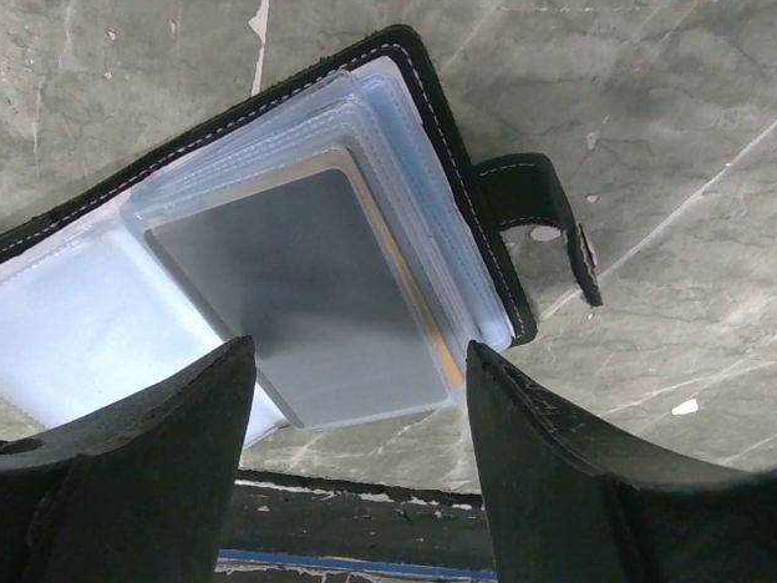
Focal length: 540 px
Which side of the fingers is the black card holder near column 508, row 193 on, and how far over, in m? Answer: The lateral shift required before the jaws line up with the black card holder is 0.039 meters right.
How far forward, along the gripper's axis, is the black card holder from the tips of the jaws, in m? Answer: The approach-axis offset between the TCP and the black card holder is 0.028 meters.
